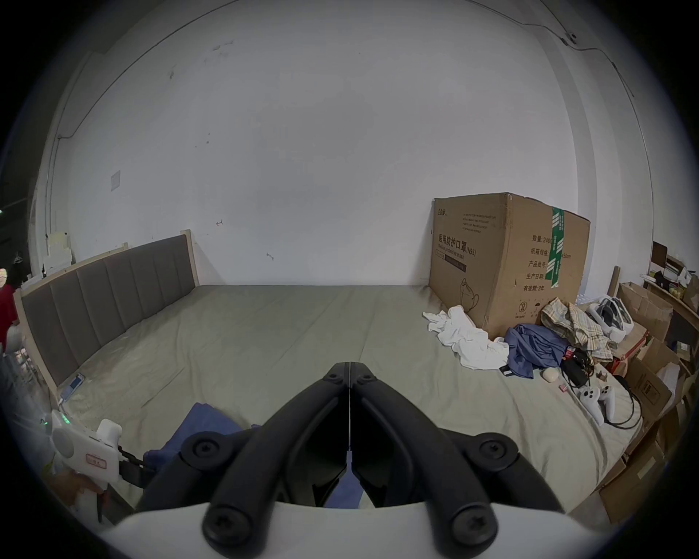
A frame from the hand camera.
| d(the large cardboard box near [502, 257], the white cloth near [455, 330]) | 11.1 inches |
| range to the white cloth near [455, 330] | 24.8 inches |
